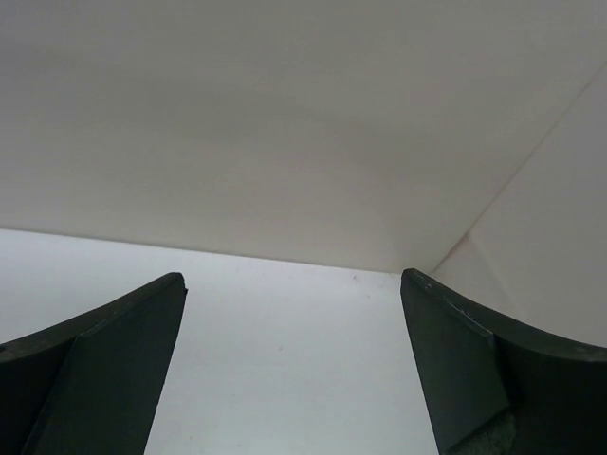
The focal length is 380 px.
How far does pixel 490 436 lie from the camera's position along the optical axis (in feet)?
0.258

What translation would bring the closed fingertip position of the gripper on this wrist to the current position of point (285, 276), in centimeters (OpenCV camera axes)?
(-3.0, 6.0, 49.3)

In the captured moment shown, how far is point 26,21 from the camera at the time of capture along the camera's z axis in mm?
362

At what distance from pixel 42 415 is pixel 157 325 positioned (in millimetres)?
53

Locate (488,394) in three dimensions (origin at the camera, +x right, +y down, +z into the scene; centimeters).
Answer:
(3.9, 3.5, 7.8)

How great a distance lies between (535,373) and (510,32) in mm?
473

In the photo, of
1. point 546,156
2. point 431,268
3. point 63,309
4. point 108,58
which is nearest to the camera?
point 108,58

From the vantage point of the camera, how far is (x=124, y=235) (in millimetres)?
578

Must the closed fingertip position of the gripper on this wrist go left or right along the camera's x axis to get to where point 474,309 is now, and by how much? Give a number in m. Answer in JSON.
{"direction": "right", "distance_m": 0.050}

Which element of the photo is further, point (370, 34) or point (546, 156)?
point (546, 156)

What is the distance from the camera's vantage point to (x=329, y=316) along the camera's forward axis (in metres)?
0.612

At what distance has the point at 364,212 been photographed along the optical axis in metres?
0.598

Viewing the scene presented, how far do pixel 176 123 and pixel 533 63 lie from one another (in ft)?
1.433

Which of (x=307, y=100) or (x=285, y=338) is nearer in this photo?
(x=307, y=100)

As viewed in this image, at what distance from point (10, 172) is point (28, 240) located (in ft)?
0.369

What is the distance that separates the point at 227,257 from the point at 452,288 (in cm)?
41.0

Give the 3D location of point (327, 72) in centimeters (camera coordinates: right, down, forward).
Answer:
(2.6, -18.1, 43.0)

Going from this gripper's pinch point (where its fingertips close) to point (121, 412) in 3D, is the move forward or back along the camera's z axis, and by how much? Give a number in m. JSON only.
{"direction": "back", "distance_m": 0.051}

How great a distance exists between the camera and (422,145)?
0.515 m

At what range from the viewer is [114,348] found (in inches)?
3.73

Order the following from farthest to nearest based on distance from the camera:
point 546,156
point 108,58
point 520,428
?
point 546,156, point 108,58, point 520,428

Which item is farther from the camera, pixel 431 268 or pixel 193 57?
pixel 431 268

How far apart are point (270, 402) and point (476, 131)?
1.493 ft

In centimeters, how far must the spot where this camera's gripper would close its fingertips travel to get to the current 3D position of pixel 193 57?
34.6

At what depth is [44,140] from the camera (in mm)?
452

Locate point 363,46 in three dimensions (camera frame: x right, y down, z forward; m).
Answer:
(0.065, -0.203, 0.413)

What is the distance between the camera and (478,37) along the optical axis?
41.8 centimetres
